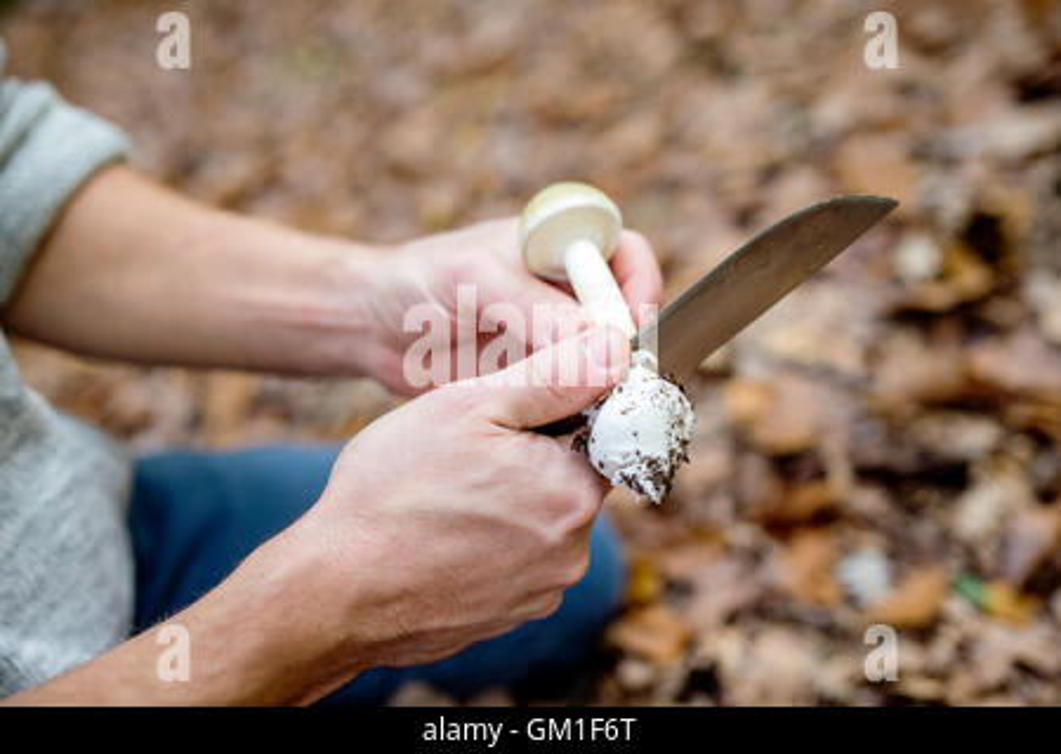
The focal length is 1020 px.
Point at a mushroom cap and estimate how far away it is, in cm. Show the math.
Position in the image: (567, 227)
Opposite edges: (522, 248), (611, 201)
Size in the image = √((611 - 522)² + (248 - 201)²) = 101 px
Physical size ≈ 4.2 cm
Depth = focal length · physical size / size in the image = 1020 · 4.2 / 101 = 42.4 cm
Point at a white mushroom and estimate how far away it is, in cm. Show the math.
Position in the image: (644, 394)
Opposite edges: (555, 184), (661, 500)
Size in the image = √((661 - 555)² + (500 - 184)²) = 333 px
Physical size ≈ 12.9 cm
Depth = focal length · physical size / size in the image = 1020 · 12.9 / 333 = 39.5 cm
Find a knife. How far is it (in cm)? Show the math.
Position in the image: (750, 286)
Opposite edges: (543, 432), (878, 196)
Size in the image = √((878 - 543)² + (432 - 196)²) = 410 px
Physical size ≈ 16.1 cm
Depth = focal length · physical size / size in the image = 1020 · 16.1 / 410 = 40.1 cm
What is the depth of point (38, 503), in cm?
42.7
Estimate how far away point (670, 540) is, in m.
0.595
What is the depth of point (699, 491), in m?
0.604
